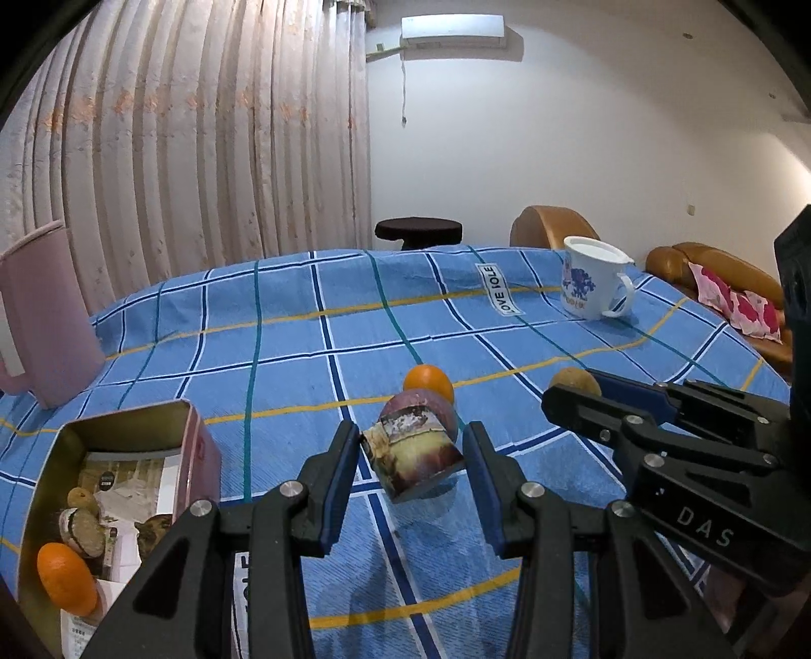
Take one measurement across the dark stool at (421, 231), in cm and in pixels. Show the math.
Physical size ≈ 58.7 cm
Edge pixels: (376, 236), (462, 228)
Size in the image = sqrt((462 - 376)^2 + (236 - 228)^2) = 86 px
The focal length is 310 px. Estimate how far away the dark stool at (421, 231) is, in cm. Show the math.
Depth = focal length * physical size / size in the image = 310 * 58.7 / 86 = 211.6 cm
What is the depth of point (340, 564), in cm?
12.9
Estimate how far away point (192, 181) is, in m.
0.859
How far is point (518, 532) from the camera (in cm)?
6.5
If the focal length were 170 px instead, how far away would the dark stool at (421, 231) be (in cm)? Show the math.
Depth = focal length * physical size / size in the image = 170 * 58.7 / 86 = 116.0 cm
